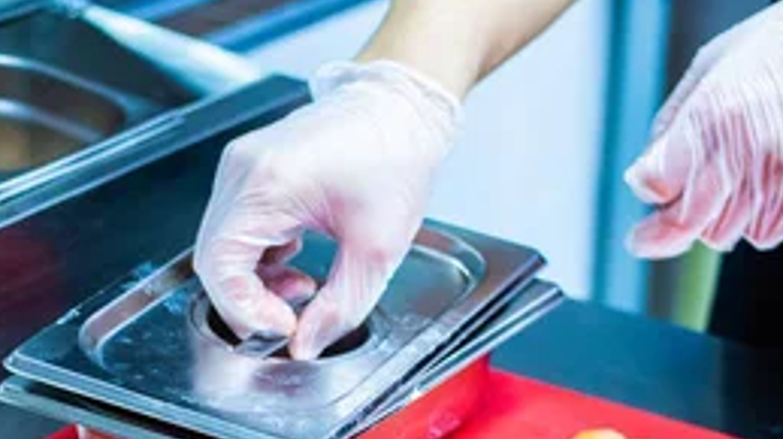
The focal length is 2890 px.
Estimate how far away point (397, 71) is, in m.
1.31
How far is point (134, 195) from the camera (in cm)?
141.3
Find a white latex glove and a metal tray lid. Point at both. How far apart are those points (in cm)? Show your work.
White latex glove: pixel (328, 195), depth ≈ 127.1 cm
Metal tray lid: pixel (270, 395), depth ≈ 125.0 cm
Offset across the image ≈ 9.3 cm
Depth offset = 127.1 - 125.0 = 2.1 cm
Total distance = √(offset across the image² + depth offset²) = √(9.3² + 2.1²) = 9.5 cm
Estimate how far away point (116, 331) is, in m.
1.30
